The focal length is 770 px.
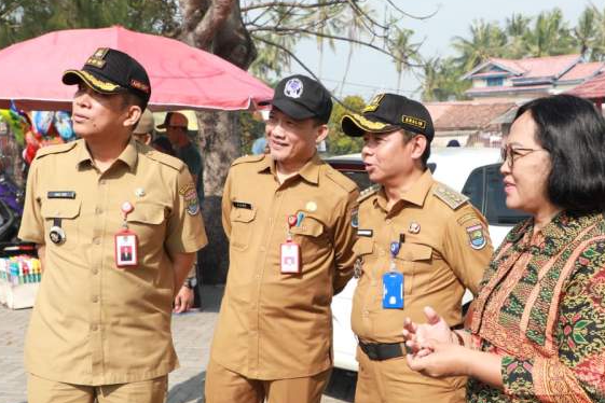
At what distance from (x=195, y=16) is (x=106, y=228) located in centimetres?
611

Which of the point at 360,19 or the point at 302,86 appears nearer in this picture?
the point at 302,86

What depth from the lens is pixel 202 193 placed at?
942 cm

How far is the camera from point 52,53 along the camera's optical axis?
20.1ft

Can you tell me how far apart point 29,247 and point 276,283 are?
7.86 m

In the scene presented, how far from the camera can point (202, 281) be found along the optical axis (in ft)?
31.9

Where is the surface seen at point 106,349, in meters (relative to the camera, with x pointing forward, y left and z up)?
(2.73, 0.69, -0.52)

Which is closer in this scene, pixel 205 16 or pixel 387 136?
pixel 387 136

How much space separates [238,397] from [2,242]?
905 centimetres

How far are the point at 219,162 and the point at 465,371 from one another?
893 centimetres

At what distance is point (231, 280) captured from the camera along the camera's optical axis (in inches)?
125

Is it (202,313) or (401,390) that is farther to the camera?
(202,313)

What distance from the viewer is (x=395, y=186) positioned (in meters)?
2.98

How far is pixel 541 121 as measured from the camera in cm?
189

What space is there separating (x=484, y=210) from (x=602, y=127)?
3452 millimetres

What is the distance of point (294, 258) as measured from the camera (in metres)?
3.03

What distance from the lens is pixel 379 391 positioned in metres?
2.77

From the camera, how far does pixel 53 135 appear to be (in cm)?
1031

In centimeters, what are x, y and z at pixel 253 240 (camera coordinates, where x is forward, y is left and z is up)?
(314, 20, -16)

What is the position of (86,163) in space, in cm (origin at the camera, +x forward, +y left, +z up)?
(287, 79, 14)

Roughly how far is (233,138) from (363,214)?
7.61m

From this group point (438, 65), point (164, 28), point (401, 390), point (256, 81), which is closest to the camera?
point (401, 390)

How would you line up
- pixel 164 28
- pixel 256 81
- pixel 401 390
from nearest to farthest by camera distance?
pixel 401 390 → pixel 256 81 → pixel 164 28
